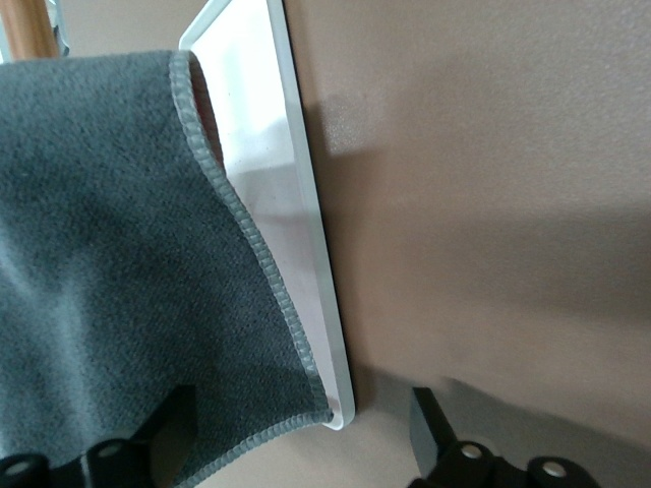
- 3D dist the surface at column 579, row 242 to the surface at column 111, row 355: 16.7cm
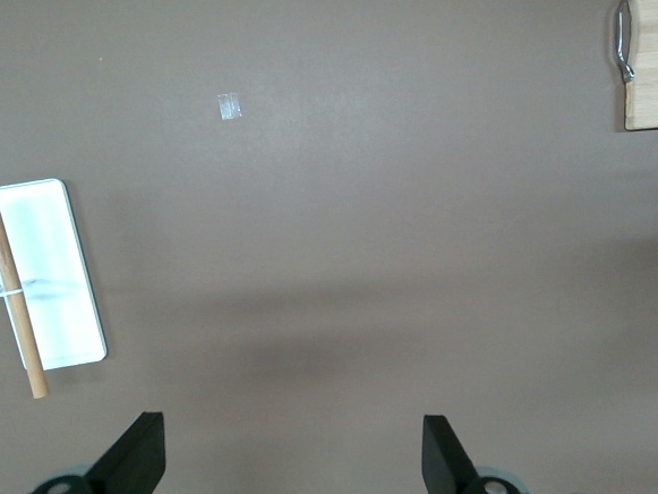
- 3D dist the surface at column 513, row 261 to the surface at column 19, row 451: 73.3cm
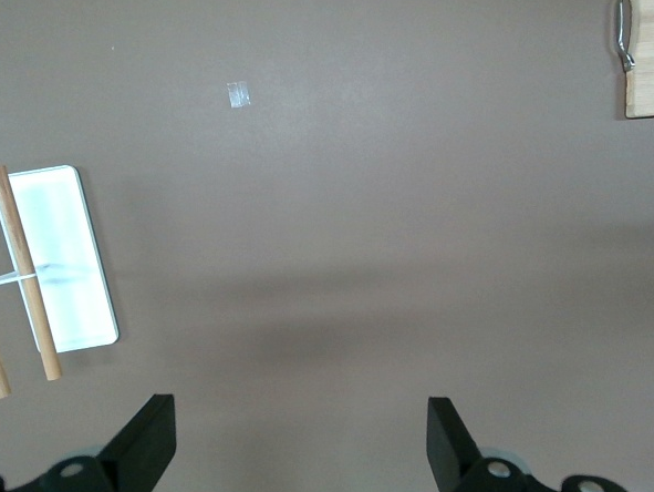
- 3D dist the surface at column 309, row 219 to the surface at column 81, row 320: 34.0cm
